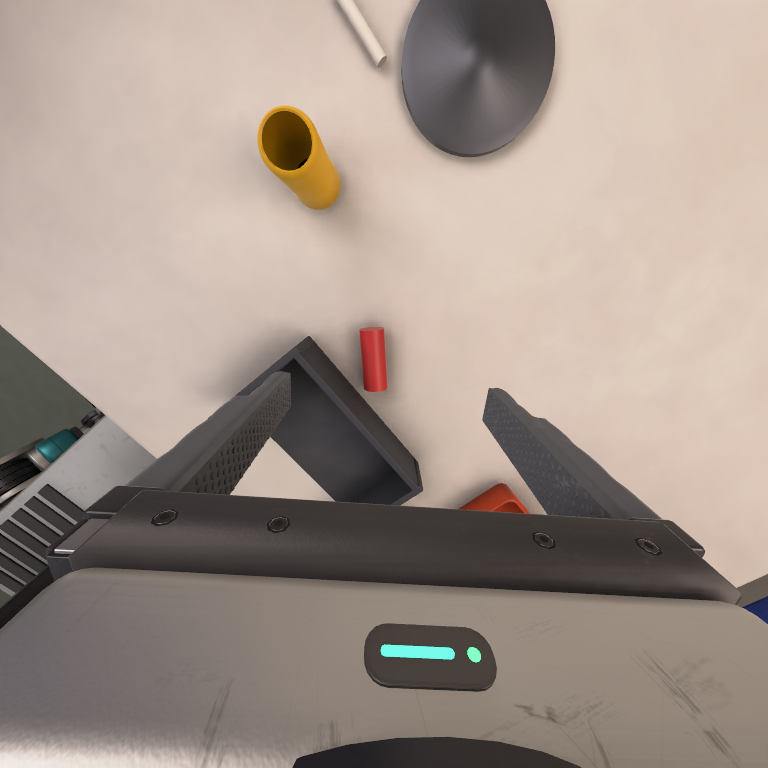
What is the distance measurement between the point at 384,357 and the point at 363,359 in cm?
2.2

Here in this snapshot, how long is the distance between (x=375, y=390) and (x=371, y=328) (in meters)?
0.064

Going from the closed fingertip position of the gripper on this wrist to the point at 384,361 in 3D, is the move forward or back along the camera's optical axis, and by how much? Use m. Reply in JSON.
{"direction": "forward", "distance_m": 0.117}

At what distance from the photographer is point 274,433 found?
0.372 metres

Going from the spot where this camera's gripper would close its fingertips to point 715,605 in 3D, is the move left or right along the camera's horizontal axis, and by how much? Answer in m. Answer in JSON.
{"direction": "right", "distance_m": 0.058}

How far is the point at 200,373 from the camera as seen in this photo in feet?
1.144

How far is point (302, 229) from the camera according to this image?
0.302 m

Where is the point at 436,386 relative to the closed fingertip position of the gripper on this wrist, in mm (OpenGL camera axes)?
(56, 6, -146)

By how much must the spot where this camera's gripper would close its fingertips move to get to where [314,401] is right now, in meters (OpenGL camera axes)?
(-0.083, -0.011, -0.151)

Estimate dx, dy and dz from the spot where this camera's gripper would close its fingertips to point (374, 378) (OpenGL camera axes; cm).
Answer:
(-1.3, 1.4, -11.6)

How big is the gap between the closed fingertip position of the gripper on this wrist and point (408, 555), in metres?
0.147

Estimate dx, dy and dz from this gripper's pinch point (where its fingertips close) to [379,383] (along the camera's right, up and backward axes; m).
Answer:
(-0.008, 0.009, -0.119)

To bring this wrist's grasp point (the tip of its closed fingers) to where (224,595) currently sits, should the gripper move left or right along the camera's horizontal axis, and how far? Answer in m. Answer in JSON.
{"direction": "left", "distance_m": 0.030}

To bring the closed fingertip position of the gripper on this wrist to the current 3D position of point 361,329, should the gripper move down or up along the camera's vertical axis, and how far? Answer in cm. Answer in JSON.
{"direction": "up", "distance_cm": 6.4}

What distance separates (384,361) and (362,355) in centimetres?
2.4

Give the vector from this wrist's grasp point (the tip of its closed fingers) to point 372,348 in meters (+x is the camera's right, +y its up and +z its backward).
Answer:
(-0.015, 0.044, -0.106)

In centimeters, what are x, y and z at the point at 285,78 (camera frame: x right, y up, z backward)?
(-8.3, 25.7, -26.4)

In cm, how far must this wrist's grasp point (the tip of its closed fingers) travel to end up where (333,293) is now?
16.2

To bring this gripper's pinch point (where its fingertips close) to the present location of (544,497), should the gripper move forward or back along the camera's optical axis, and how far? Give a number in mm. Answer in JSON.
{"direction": "back", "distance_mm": 75}

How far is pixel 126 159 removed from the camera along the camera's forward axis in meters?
0.283
